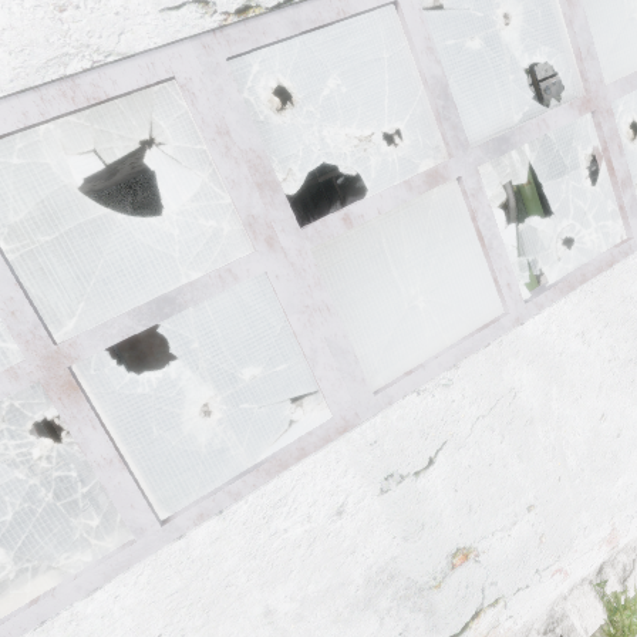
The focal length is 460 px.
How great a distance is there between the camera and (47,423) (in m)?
8.07

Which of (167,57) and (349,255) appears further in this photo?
(349,255)

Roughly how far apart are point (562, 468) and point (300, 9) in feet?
12.2

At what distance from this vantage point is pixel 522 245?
9.34m

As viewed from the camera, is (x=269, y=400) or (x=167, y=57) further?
(x=269, y=400)

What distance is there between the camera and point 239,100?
2.46 m

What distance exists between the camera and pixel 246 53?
2456mm

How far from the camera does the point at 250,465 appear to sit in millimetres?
2942

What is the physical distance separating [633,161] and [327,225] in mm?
13077

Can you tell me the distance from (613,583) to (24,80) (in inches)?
215

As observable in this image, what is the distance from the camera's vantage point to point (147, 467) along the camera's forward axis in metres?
7.74

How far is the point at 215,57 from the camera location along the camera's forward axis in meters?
2.37

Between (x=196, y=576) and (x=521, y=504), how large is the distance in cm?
233

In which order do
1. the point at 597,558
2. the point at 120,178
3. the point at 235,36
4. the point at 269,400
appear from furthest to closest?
the point at 120,178
the point at 269,400
the point at 597,558
the point at 235,36

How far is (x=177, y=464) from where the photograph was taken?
788cm

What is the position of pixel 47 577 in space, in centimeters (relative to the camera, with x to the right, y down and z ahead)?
(-177, 166, 321)

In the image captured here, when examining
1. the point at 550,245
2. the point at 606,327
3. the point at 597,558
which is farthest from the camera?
the point at 550,245

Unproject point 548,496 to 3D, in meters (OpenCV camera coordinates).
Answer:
(1.75, 1.33, 3.64)

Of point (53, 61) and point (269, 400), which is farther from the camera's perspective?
point (269, 400)

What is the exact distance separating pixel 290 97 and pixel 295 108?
10.2 ft

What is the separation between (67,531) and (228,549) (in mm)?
7806

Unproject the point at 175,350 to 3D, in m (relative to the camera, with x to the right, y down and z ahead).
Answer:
(-2.64, 0.54, 8.59)

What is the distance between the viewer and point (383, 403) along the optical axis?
10.1ft
